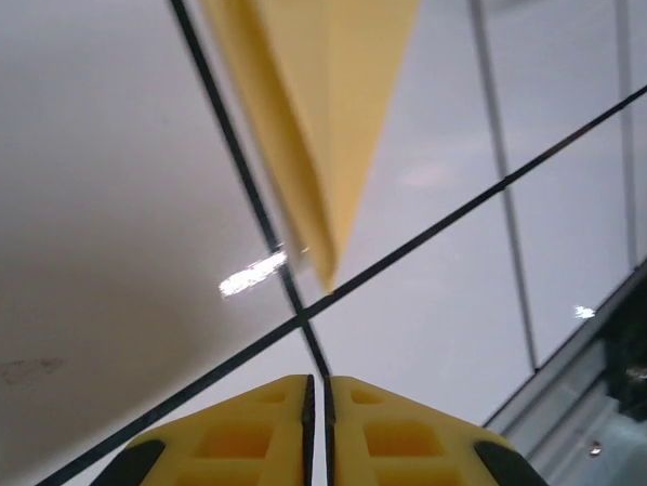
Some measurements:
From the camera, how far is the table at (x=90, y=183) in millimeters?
92 millimeters.

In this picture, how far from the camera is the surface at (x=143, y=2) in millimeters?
91 millimeters.

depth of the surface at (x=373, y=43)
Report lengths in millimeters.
125 millimeters.

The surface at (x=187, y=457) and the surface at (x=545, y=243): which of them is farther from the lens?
The surface at (x=545, y=243).

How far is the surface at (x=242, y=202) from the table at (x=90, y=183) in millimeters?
36 millimeters.

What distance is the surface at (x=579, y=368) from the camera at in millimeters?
234 millimeters.

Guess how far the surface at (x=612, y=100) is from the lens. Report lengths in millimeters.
206 millimeters.

